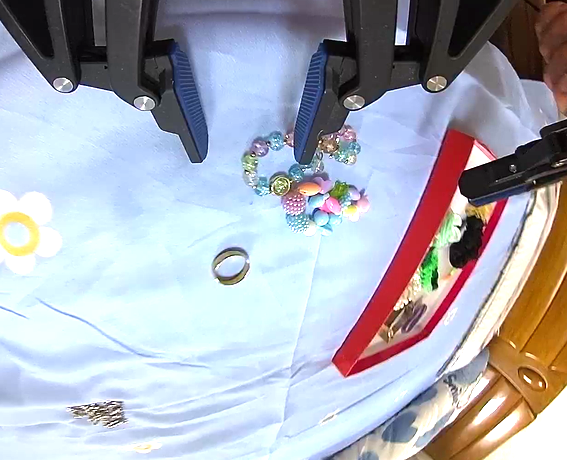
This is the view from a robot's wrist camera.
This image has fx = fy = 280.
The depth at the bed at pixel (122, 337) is 152 mm.
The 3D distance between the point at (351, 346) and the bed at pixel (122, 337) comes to 232 mm.
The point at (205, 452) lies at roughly 297 mm from the camera.
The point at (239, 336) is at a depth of 206 mm.
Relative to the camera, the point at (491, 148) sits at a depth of 265 mm.
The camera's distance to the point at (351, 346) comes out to 289 mm.
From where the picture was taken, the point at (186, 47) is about 92 mm away.
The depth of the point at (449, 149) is 204 mm.
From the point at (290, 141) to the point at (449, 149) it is 152 mm.
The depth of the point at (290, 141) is 142 mm.
